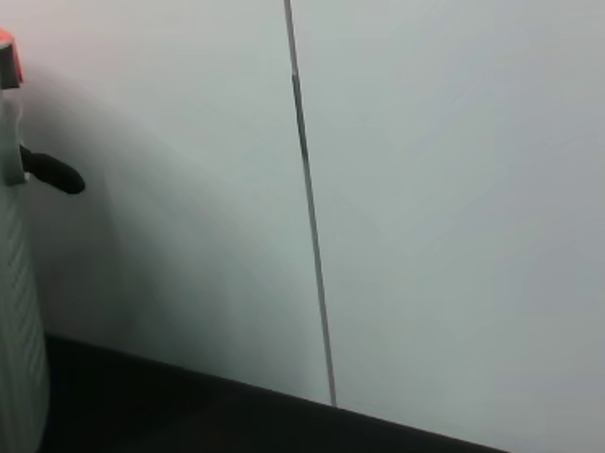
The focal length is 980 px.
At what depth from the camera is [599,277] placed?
0.43m

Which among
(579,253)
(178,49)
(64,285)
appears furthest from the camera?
(64,285)

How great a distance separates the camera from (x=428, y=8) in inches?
17.12

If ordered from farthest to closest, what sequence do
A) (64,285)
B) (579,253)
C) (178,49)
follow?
(64,285) > (178,49) > (579,253)

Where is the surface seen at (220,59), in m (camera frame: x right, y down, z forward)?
(-0.042, -0.087, 0.516)

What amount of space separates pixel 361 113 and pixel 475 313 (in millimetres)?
111

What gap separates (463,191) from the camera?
1.490 feet

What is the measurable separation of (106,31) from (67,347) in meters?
0.22

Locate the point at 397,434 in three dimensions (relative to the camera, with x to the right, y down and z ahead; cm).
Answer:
(4.8, 10.6, 50.0)

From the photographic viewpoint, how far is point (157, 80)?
21.59 inches

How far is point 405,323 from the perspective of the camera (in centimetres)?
50.1

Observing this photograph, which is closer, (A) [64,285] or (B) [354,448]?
(B) [354,448]

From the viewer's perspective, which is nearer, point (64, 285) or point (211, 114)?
point (211, 114)

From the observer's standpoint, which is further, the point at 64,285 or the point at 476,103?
the point at 64,285

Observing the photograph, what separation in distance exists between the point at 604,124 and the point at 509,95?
4.2 cm

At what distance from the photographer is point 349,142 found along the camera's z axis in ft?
1.59

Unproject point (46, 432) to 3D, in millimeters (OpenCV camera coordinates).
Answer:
(-142, 115, 545)

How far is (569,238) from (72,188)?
24.7cm

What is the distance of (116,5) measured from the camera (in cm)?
54.8

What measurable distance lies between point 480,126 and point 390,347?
0.440ft

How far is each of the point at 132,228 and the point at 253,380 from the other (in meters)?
0.12

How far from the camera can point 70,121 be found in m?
0.60

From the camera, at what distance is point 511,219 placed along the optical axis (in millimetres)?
444
